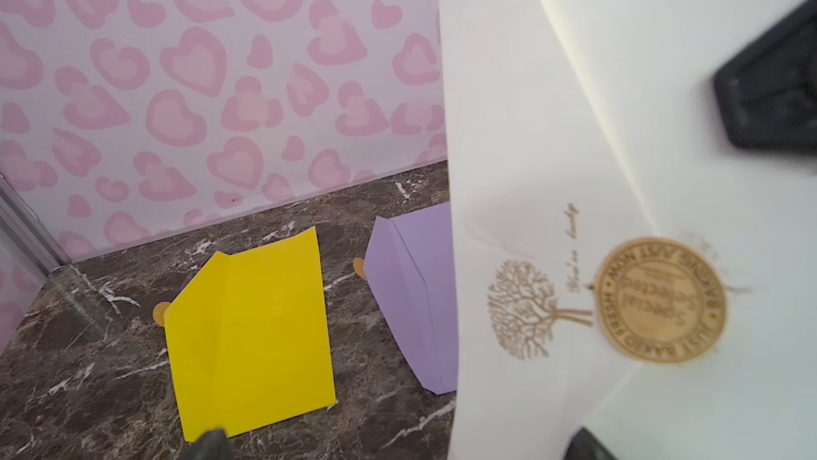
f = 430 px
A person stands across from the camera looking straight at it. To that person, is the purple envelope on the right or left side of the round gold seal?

right

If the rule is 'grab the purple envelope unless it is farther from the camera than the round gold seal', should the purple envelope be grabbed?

no

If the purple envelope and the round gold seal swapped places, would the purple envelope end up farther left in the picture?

no

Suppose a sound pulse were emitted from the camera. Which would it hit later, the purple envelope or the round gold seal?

the purple envelope

